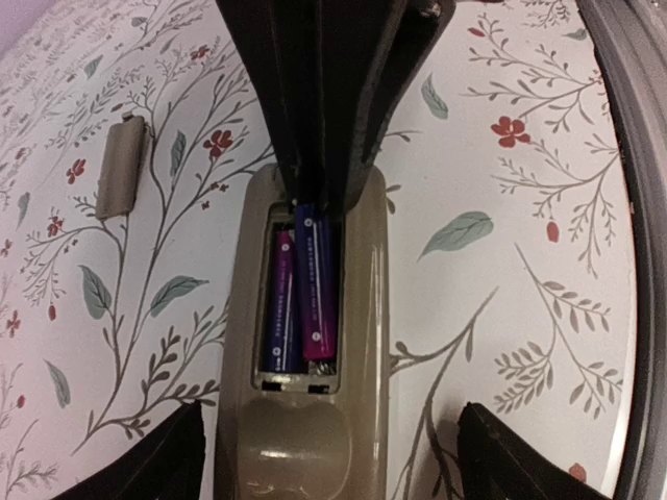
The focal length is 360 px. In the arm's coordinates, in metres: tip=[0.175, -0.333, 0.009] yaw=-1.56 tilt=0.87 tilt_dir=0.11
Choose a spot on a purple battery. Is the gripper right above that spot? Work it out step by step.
Purple battery: pixel (318, 309)
Spot straight below the gripper: (331, 425)
Offset right in the image ≈ -0.002 m
Offset up in the image ≈ 0.031 m
Image right, in the arm's axes = (cos(yaw), sin(yaw)) = (cos(-1.56), sin(-1.56)) = (0.011, -1.000)
Image up, in the arm's axes = (-sin(yaw), cos(yaw)) = (1.000, 0.011)
Move = offset right × image right + offset up × image up = -0.002 × (0.011, -1.000) + 0.031 × (1.000, 0.011) = (0.031, 0.002) m
New position = tip + move = (0.175, -0.333) + (0.031, 0.002) = (0.206, -0.331) m
Distance to move = √(0.031² + 0.002²) = 0.031 m
Lined up (within 0.02 m)? 0.031 ≥ 0.02, so no
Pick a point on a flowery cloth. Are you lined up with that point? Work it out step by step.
Flowery cloth: pixel (513, 259)
Spot straight below the gripper: (331, 425)
Offset right in the image ≈ 0.064 m
Offset up in the image ≈ 0.050 m
Image right, in the arm's axes = (cos(yaw), sin(yaw)) = (cos(-1.56), sin(-1.56)) = (0.011, -1.000)
Image up, in the arm's axes = (-sin(yaw), cos(yaw)) = (1.000, 0.011)
Move = offset right × image right + offset up × image up = 0.064 × (0.011, -1.000) + 0.050 × (1.000, 0.011) = (0.051, -0.063) m
New position = tip + move = (0.175, -0.333) + (0.051, -0.063) = (0.226, -0.396) m
Distance to move = √(0.051² + (-0.063)²) = 0.081 m
Lined up (within 0.02 m)? 0.081 ≥ 0.02, so no
